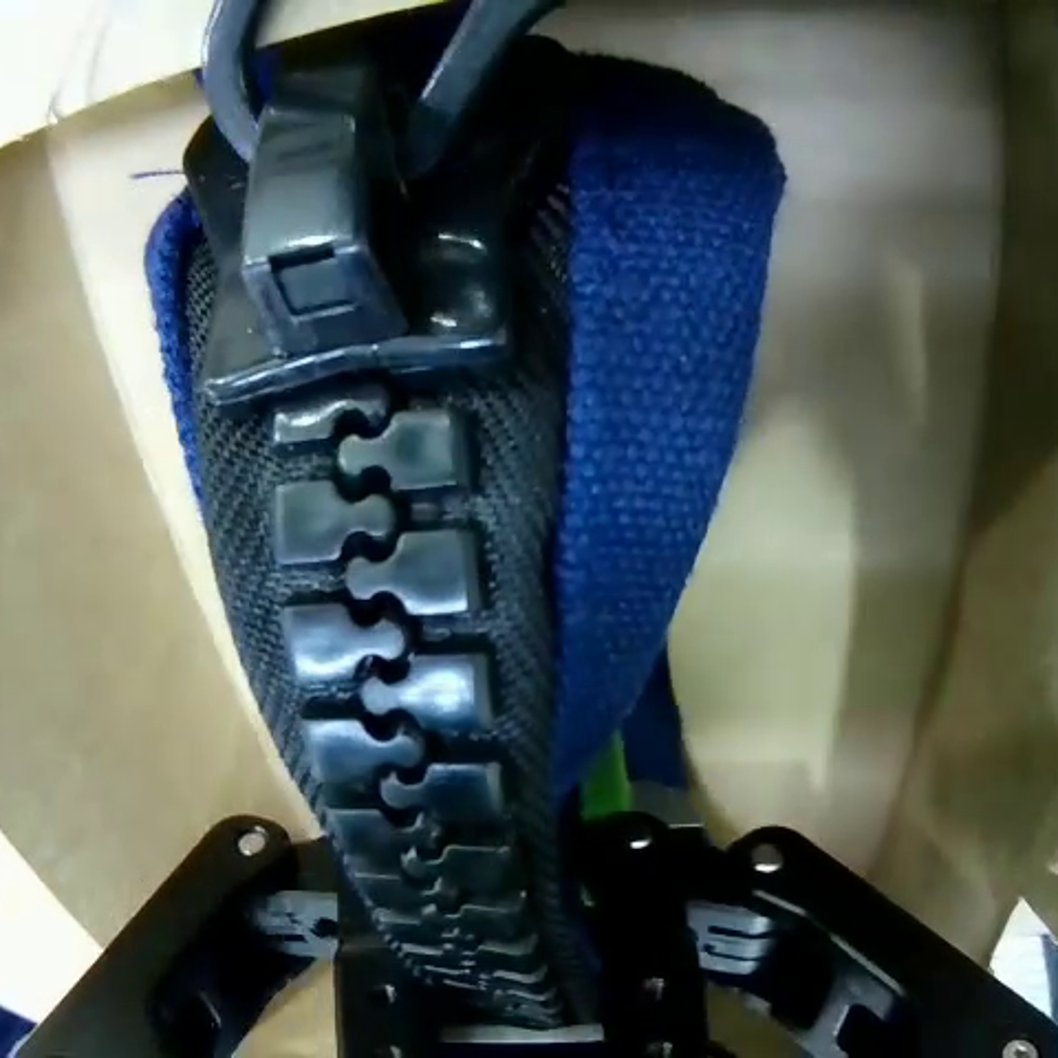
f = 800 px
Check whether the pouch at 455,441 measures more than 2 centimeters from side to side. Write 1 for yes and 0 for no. 1
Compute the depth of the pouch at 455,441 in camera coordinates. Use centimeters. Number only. 5.8
